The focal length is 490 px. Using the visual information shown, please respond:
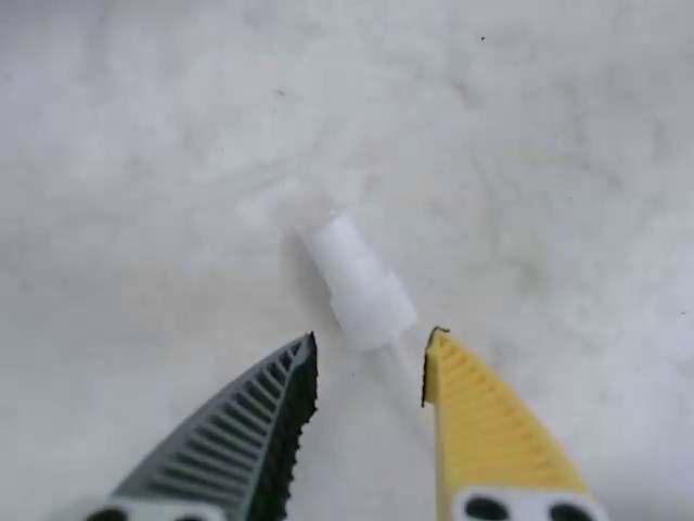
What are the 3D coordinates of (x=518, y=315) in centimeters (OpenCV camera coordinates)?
(6.0, 1.9, 17.4)

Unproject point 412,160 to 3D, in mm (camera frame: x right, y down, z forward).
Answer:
(22, -35, 169)

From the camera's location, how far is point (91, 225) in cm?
16.5

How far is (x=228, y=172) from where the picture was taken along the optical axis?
0.545ft

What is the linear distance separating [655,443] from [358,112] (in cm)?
16.2

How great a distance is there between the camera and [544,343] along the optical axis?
0.575ft

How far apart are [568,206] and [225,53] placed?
0.128 meters

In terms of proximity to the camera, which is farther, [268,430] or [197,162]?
[197,162]

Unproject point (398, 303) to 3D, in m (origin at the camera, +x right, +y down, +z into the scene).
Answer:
(0.016, 0.014, 0.163)

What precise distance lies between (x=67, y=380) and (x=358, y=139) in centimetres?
12.9

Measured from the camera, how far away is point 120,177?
164 mm

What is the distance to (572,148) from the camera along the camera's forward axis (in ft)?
0.555

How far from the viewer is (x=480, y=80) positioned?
166 mm

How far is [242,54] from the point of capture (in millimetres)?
164

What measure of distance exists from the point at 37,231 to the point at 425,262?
0.131 m

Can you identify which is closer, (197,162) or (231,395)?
(231,395)

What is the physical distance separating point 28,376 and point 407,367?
0.424ft

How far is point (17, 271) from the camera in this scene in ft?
0.538

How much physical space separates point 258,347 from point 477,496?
11.0 cm

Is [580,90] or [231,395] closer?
[231,395]

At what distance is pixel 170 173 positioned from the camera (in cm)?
16.5
